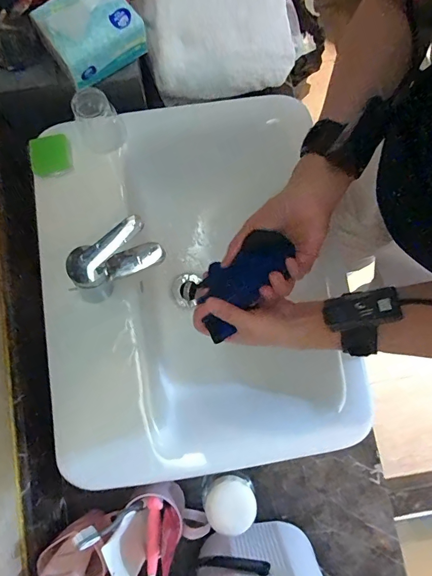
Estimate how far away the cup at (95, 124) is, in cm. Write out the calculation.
Edges: (82, 90), (112, 152)
Real size ≈ 10.0 cm
Size in the image = √((112 - 82)² + (152 - 90)²) = 69 px
Focal length ≈ 390 px
Depth = focal length · real size / size in the image = 390 · 10.0 / 69 = 56.5 cm
